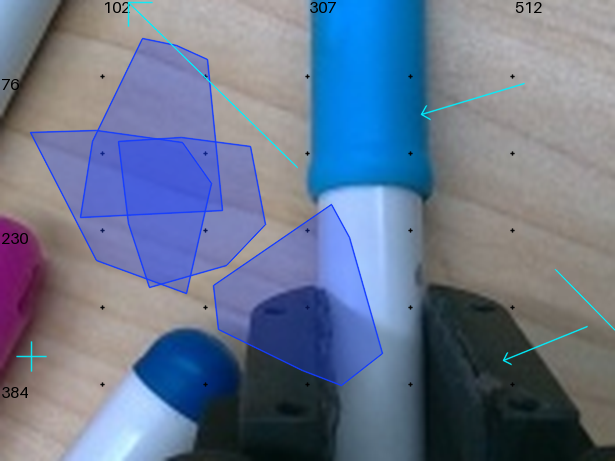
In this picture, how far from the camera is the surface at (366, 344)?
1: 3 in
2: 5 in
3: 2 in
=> 1
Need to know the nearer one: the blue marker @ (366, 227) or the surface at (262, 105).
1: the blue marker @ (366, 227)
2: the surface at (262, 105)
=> 1
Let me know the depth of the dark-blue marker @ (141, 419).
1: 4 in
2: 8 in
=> 1
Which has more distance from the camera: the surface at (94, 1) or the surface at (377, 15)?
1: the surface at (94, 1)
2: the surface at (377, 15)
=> 1
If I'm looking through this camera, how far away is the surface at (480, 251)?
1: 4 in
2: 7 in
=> 1
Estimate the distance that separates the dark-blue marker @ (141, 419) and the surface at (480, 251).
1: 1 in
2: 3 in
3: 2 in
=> 3
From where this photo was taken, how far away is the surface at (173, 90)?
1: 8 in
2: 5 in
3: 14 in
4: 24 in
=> 2
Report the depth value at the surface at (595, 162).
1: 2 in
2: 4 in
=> 2
